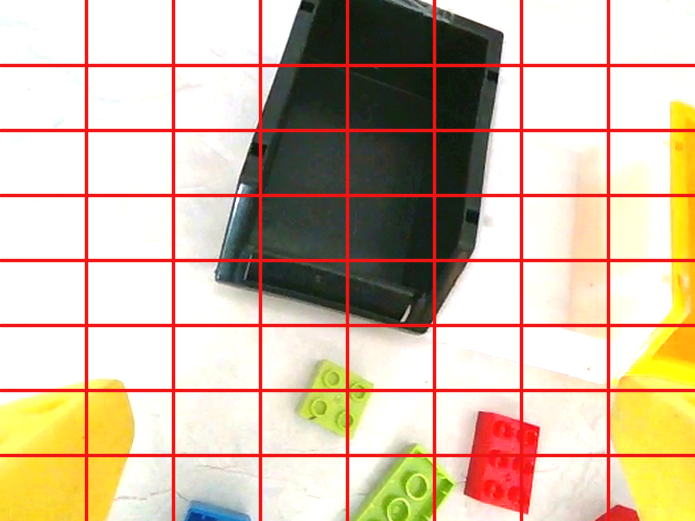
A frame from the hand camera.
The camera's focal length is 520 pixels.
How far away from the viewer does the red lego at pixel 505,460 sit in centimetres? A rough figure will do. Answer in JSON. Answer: {"estimate_cm": 29}
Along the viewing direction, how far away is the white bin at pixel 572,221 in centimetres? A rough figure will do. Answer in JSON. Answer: {"estimate_cm": 38}
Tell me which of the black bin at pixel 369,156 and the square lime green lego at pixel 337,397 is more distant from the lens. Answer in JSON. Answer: {"estimate": "black bin"}
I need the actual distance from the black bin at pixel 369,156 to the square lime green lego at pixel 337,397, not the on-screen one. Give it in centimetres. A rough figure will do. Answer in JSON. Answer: {"estimate_cm": 15}
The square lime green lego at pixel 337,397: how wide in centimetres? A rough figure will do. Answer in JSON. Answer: {"estimate_cm": 3}
